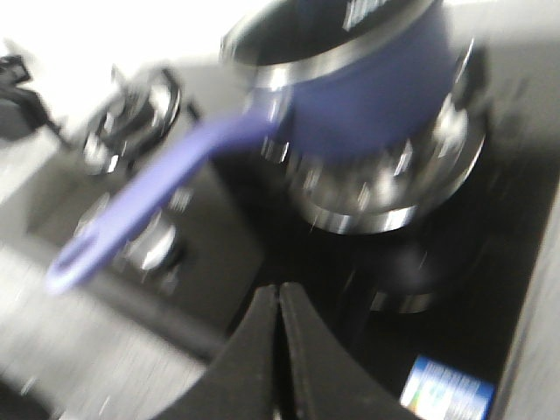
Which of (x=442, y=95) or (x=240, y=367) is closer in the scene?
(x=240, y=367)

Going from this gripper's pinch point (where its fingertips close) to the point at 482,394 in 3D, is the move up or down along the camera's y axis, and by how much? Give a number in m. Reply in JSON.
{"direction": "down", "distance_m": 0.083}

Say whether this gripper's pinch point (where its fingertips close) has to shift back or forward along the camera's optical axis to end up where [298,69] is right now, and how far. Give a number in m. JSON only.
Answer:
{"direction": "forward", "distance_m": 0.165}

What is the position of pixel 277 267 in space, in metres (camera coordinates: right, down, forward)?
(0.001, 0.060, 0.384)

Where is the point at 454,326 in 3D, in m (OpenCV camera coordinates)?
(0.118, 0.084, 0.289)

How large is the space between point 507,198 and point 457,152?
0.181ft

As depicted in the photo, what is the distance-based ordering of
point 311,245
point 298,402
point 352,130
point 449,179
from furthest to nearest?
point 311,245
point 449,179
point 352,130
point 298,402

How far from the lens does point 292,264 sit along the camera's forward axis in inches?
14.93

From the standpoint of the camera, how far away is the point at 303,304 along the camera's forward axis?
0.324 feet

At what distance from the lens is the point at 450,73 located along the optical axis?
0.308m

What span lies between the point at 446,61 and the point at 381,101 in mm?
57

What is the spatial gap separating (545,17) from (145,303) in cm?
51.8

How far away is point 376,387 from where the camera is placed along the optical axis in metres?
0.068

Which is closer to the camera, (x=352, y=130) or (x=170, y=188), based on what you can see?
(x=170, y=188)

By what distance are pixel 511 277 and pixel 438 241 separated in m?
0.057

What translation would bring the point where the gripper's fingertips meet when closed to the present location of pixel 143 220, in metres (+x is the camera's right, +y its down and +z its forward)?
(-0.075, -0.021, 0.116)

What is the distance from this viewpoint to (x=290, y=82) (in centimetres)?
28.7

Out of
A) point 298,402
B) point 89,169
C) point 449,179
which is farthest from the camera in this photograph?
point 89,169

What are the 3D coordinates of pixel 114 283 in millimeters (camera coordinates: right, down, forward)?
(-170, 88, 452)

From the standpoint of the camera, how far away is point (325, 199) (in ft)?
1.322

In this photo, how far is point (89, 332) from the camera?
41.9cm

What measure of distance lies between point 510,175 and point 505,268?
0.292ft

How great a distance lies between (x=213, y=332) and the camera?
0.365m

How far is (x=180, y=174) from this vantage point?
0.247 metres

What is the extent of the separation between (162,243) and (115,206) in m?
0.206

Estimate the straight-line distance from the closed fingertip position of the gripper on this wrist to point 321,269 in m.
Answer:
0.250

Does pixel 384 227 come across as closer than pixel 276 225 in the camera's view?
Yes
